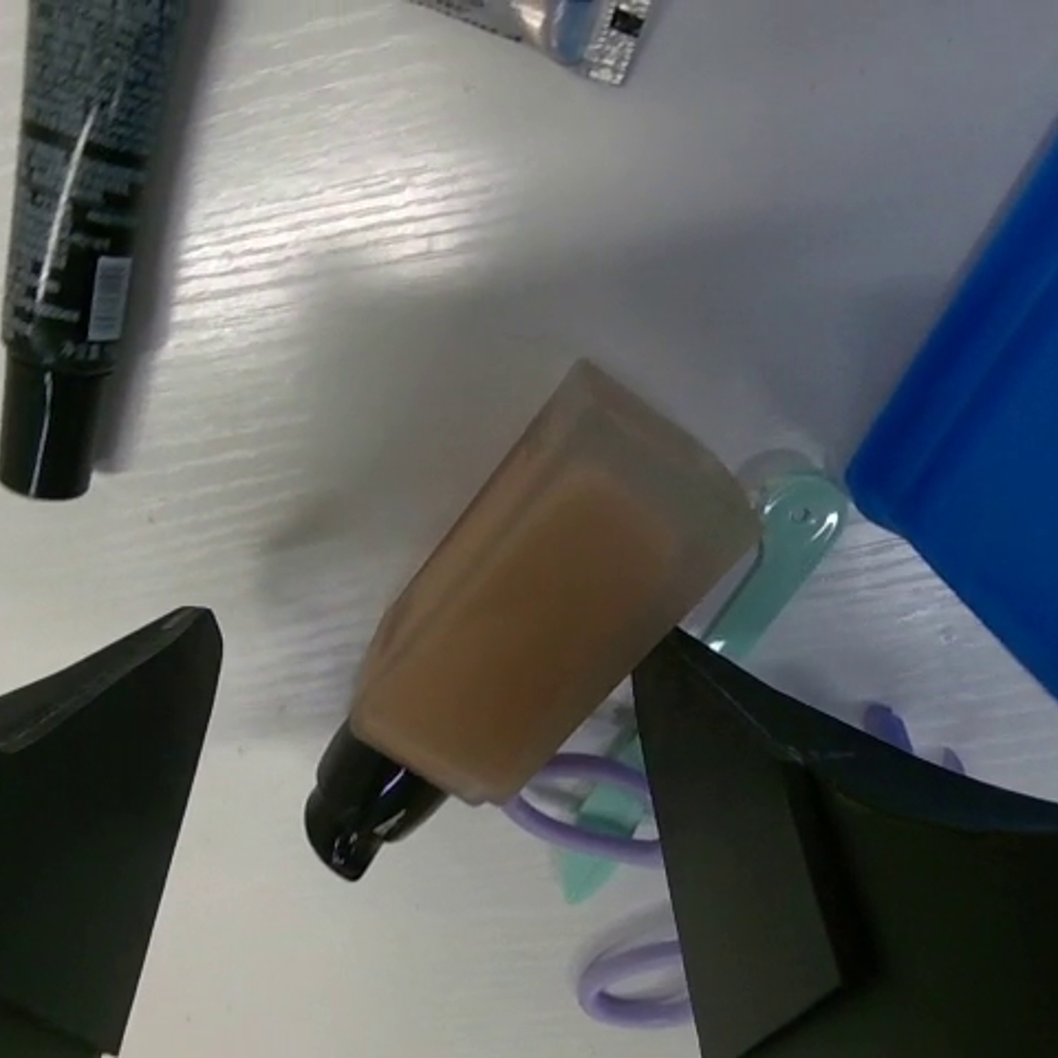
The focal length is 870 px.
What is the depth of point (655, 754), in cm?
13.2
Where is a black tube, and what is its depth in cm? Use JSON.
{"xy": [98, 71], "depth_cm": 12.2}
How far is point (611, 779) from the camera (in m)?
0.173
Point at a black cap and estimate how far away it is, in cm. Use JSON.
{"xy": [49, 406], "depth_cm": 14.1}
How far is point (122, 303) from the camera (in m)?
0.138
